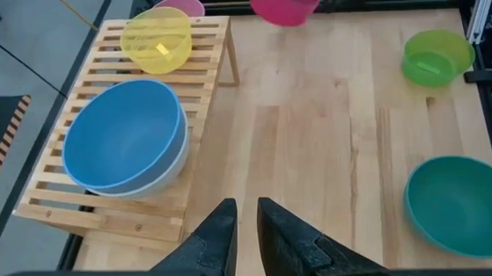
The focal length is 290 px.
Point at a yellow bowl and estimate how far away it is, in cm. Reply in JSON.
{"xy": [157, 39], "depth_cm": 49.7}
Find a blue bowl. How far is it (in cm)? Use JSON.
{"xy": [122, 134], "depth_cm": 38.4}
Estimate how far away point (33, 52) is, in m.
2.261
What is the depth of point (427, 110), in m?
0.547
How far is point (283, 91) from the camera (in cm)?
62.1
